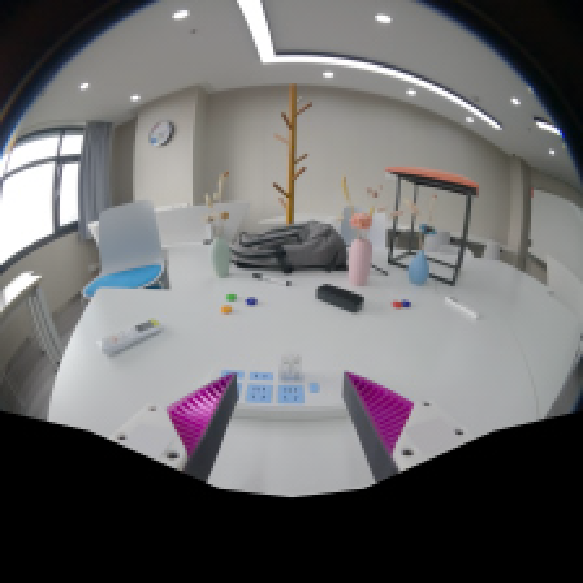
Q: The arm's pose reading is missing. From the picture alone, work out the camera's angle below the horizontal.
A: 24 degrees.
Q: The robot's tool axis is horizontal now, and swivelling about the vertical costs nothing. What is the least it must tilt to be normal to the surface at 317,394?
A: 89 degrees.
